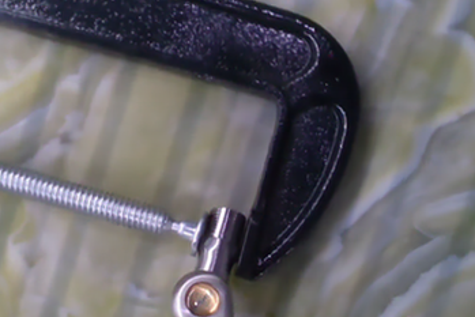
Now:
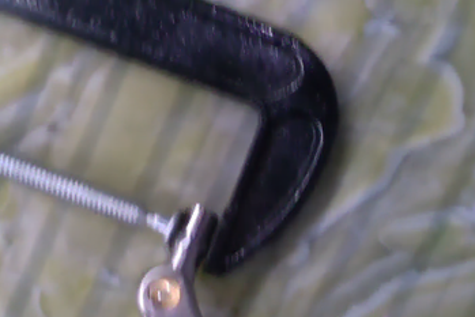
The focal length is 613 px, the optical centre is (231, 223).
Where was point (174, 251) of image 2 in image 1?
[204, 257]
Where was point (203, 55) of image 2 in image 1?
[214, 49]
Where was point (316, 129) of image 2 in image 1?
[338, 115]
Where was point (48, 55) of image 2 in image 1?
[53, 63]
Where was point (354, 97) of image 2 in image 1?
[374, 79]
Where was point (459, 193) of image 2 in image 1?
out of view
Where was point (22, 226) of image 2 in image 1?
[41, 246]
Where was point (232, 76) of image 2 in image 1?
[246, 69]
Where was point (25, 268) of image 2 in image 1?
[48, 289]
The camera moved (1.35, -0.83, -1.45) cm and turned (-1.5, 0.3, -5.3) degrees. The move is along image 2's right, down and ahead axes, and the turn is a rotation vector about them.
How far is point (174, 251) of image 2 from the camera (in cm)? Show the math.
In image 1: (204, 257)
Lens distortion: small
Without the rotation = (204, 257) rotated by (1.5, -0.3, 5.3) degrees = (199, 238)
Disparity in x = 199 - 174 = 25 px
Pixels from centre = 199 - 231 = -32 px
Depth = (focal length · move right - pixels from centre · move ahead) / disparity = (613 · 1.35 - (-32) · (-1.45)) / 25 = (827.55 - 46.4) / 25 = 781.15 / 25 = 31.2 cm
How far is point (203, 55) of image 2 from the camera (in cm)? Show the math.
In image 1: (214, 49)
Lens distortion: small
Without the rotation = (214, 49) rotated by (1.5, -0.3, 5.3) degrees = (228, 31)
Disparity in x = 228 - 203 = 25 px
Pixels from centre = 228 - 231 = -3 px
Depth = (focal length · move right - pixels from centre · move ahead) / disparity = (613 · 1.35 - (-3) · (-1.45)) / 25 = (827.55 - 4.35) / 25 = 823.2 / 25 = 32.9 cm
